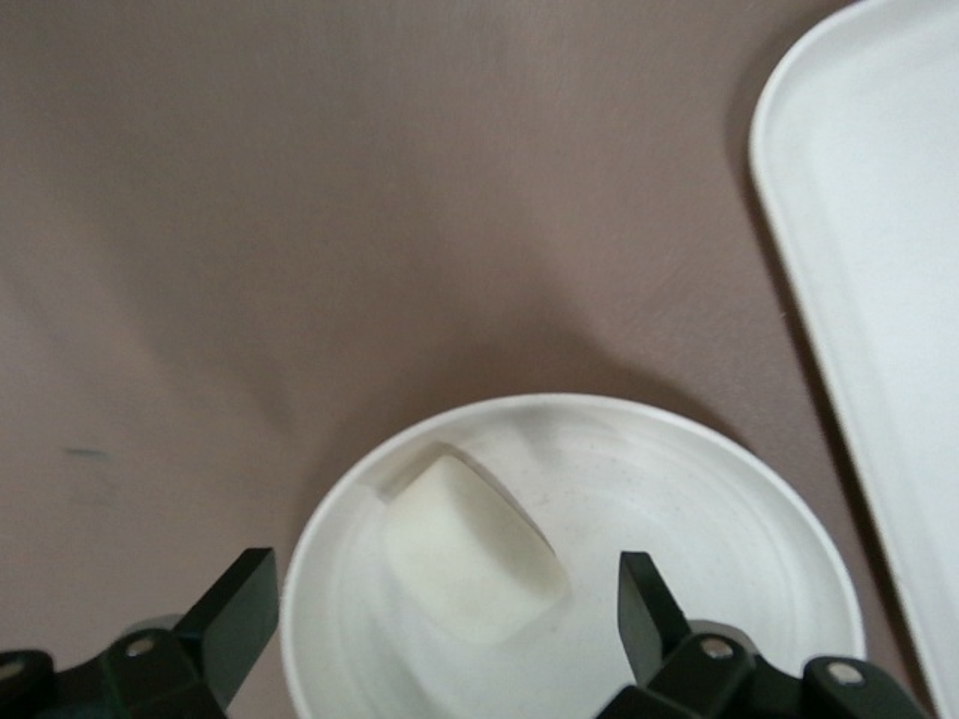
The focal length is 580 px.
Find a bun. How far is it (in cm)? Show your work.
Pixel: (472, 545)
Edge pixels: (418, 603), (518, 510)
Span in the image = sqrt((518 - 418)**2 + (603 - 510)**2) = 137 px
Physical span ~ 5.3 cm
Distance = focal length * physical span / span in the image = 580 * 5.3 / 137 = 22.4 cm
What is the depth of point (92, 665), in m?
0.105
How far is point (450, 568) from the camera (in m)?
0.215
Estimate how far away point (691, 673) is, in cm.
9.7
